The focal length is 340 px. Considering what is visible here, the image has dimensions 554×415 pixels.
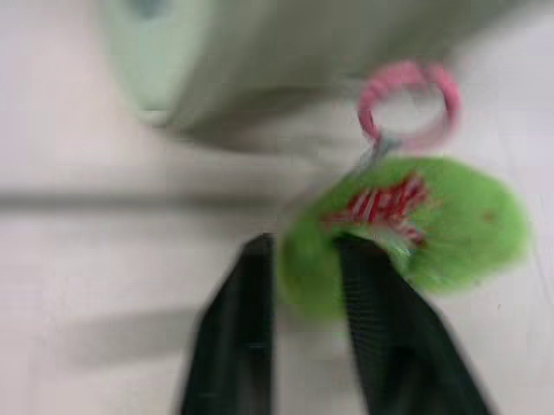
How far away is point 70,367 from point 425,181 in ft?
0.397

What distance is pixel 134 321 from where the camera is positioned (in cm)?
10.5

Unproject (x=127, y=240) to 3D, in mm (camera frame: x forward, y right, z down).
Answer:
(108, -47, 10)

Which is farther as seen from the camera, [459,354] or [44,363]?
[44,363]

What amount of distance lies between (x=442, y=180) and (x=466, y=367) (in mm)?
65

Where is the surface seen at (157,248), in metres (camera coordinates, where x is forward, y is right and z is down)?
(0.111, -0.038, 0.013)

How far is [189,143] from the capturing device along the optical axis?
12.1 centimetres

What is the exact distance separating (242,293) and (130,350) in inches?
2.15

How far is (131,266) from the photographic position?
0.107 m

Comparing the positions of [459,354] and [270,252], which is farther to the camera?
[270,252]

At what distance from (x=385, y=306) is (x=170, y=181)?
80 millimetres

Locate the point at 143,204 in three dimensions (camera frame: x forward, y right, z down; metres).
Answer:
(0.112, -0.043, -0.001)

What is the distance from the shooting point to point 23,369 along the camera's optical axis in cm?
9.3

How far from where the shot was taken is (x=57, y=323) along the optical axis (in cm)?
9.8

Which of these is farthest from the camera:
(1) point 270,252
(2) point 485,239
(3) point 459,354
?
(2) point 485,239

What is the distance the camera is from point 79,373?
0.097m

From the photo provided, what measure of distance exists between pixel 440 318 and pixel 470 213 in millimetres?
53

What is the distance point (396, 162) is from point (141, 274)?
0.091 m

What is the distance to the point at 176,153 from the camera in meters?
0.119

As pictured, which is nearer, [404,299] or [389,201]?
[404,299]

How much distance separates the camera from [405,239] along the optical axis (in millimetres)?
107

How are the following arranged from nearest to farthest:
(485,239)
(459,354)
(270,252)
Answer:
(459,354) < (270,252) < (485,239)

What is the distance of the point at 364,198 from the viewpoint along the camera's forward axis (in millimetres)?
110
